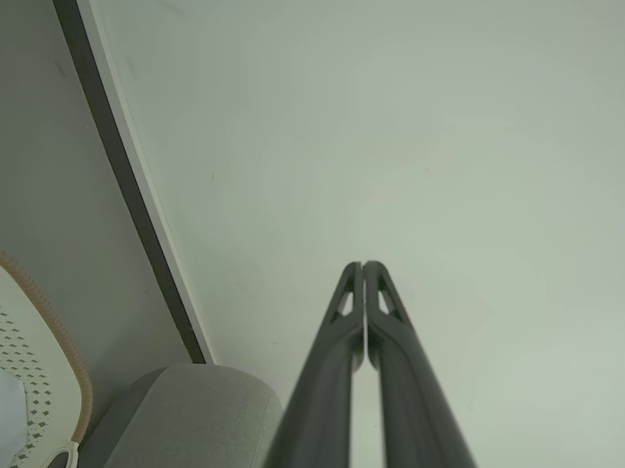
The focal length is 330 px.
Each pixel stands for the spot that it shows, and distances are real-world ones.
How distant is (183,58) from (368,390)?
932mm

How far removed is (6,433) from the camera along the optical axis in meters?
0.43

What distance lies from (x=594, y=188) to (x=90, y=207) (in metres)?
0.96

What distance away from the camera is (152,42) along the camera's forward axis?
578 mm

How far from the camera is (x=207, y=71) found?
0.59 meters

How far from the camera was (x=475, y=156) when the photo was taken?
0.59 meters

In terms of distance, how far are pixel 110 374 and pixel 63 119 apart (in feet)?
1.59

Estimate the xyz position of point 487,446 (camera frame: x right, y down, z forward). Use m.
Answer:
(0.622, 0.764, 1.064)

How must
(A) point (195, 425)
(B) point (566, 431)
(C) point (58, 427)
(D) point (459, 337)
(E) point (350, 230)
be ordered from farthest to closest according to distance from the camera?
(B) point (566, 431) → (D) point (459, 337) → (E) point (350, 230) → (A) point (195, 425) → (C) point (58, 427)

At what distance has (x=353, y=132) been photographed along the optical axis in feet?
1.97

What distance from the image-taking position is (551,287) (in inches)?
27.66

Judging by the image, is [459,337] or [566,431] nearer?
[459,337]

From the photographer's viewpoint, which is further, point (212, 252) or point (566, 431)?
point (566, 431)

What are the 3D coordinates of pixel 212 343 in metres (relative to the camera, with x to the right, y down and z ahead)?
(-0.278, 0.310, 0.955)

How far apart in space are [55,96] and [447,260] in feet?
2.57

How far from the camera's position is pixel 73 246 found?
0.62 m

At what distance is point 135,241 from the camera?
769 millimetres

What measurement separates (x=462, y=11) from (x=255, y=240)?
569 mm

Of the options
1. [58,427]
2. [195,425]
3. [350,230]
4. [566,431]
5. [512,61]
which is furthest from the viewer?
[566,431]

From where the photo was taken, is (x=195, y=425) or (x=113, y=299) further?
(x=113, y=299)

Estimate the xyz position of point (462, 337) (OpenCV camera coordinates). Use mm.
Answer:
(400, 275, 819)

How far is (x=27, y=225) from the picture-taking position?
537 mm

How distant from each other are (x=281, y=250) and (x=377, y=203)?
24.2 centimetres
